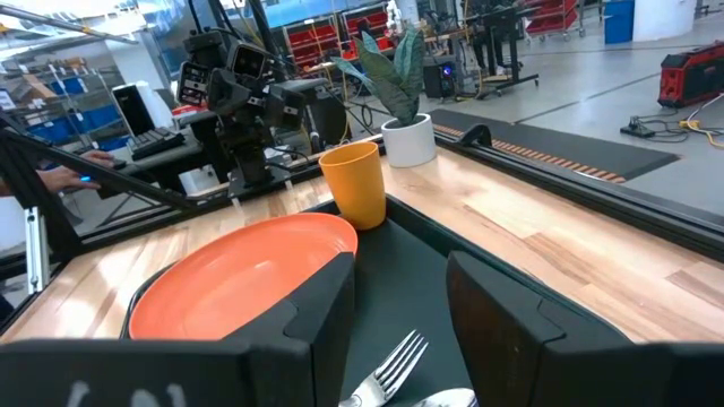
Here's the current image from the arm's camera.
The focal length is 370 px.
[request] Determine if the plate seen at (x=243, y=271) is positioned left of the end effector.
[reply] yes
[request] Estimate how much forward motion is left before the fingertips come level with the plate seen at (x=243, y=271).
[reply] 12.3in
